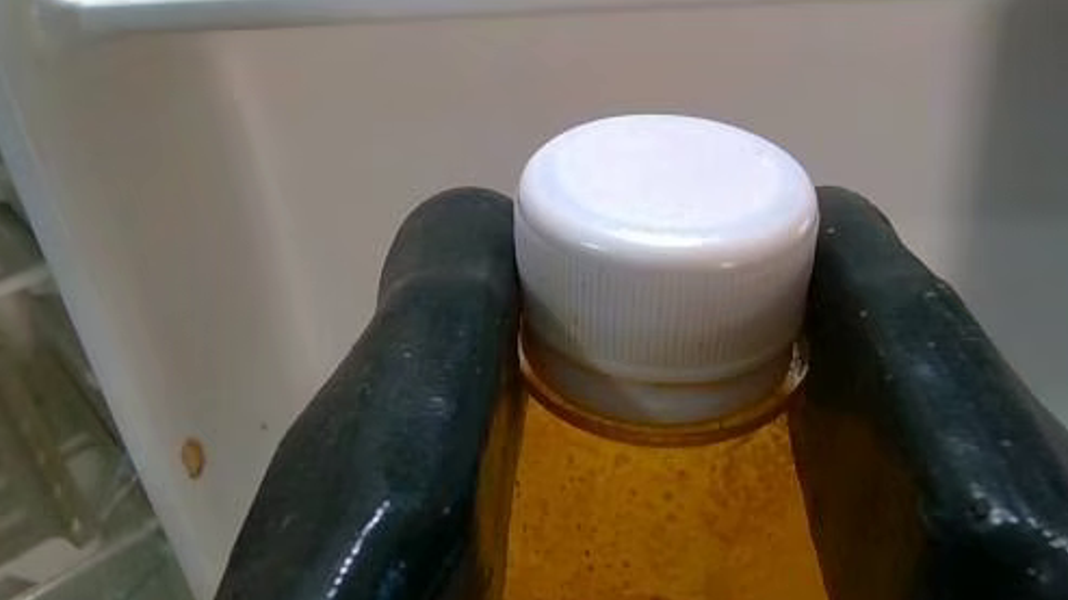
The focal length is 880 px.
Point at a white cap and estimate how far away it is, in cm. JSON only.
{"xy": [666, 226], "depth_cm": 7.4}
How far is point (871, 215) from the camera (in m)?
0.088
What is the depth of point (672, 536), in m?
0.085
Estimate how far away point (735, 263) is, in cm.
7.3
